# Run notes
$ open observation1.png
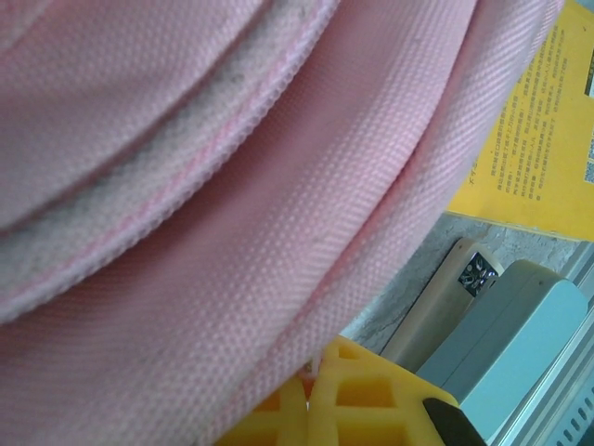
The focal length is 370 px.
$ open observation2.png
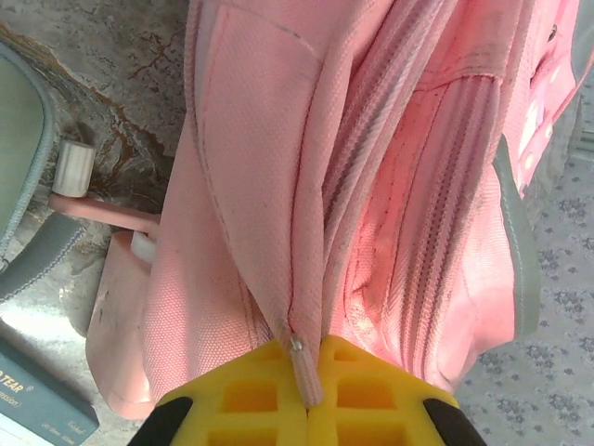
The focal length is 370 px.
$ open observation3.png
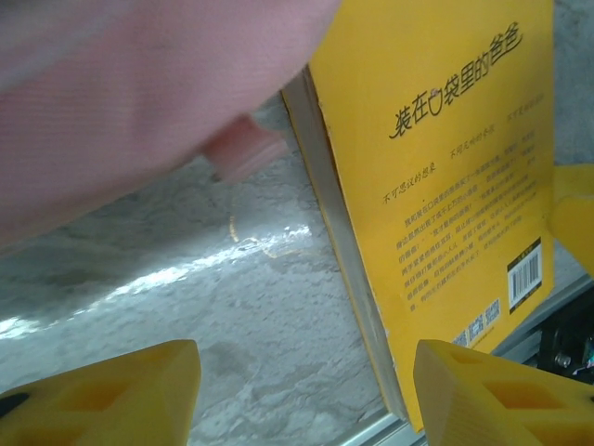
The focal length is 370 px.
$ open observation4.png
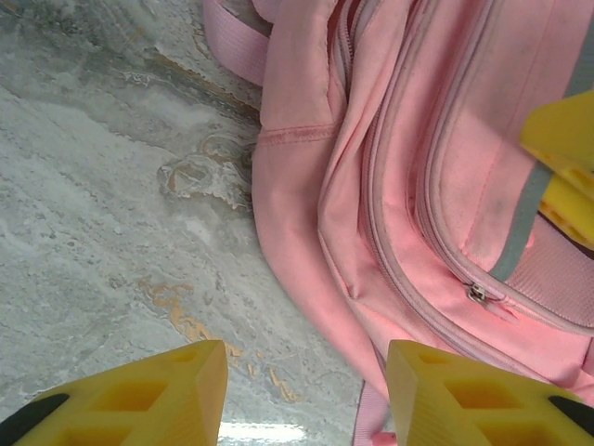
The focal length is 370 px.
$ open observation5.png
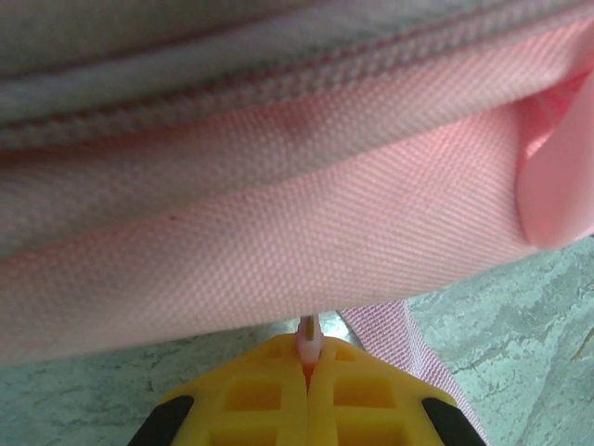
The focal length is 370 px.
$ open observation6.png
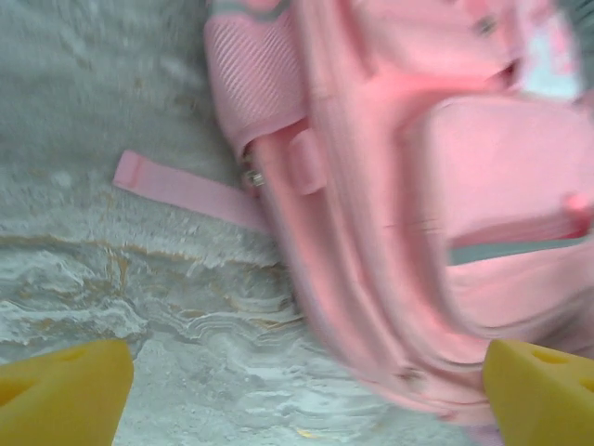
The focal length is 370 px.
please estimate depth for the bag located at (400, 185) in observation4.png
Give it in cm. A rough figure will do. 18
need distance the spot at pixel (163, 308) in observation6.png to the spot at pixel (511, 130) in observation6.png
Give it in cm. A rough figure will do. 25
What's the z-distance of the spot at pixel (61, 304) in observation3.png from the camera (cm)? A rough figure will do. 11
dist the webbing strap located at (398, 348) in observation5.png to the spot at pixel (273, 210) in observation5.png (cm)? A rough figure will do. 8
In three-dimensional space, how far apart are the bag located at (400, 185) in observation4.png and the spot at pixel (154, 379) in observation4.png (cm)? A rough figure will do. 15
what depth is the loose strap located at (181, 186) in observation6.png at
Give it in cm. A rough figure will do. 25
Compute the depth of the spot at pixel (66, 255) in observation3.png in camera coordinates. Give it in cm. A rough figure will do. 11
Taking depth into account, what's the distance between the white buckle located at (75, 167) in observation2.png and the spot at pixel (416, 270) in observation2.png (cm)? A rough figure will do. 13
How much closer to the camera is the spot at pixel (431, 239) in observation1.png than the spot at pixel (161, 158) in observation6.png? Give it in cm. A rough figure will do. 3
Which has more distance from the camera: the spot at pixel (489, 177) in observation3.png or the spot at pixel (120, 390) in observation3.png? spot at pixel (489, 177) in observation3.png
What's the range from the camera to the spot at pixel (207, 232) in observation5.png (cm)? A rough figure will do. 6
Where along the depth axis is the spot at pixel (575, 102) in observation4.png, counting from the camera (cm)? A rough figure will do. 13
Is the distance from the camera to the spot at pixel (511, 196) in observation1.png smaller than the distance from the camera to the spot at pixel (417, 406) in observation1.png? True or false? false
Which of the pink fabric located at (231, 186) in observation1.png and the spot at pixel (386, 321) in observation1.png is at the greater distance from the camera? spot at pixel (386, 321) in observation1.png
